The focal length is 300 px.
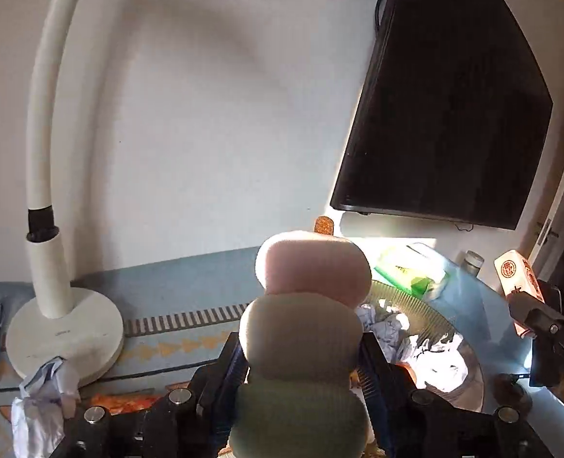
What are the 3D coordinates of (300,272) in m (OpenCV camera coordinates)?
(0.008, 0.018, 0.124)

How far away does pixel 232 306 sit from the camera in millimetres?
404

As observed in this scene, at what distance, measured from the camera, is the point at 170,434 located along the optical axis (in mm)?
57

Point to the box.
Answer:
[514,272]

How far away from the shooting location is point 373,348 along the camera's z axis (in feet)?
0.328

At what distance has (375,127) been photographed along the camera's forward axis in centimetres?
35.5

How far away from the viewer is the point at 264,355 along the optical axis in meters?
0.099

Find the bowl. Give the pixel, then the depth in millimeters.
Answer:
(429, 323), 357 millimeters

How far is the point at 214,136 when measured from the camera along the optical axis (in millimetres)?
371

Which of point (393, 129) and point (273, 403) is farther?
point (393, 129)

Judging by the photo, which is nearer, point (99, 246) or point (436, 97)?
point (99, 246)

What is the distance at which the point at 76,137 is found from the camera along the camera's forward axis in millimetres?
279

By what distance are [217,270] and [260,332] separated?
343 millimetres

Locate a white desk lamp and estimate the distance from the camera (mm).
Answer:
(61, 328), 258 mm

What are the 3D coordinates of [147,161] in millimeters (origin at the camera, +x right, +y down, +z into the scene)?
(-168, -88, 341)

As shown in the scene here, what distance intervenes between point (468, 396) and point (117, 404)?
0.353 m

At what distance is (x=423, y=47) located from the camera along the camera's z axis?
12.87 inches

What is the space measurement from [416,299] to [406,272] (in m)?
0.173

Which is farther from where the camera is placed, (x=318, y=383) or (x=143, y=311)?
(x=143, y=311)

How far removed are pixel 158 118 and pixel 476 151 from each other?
575 millimetres
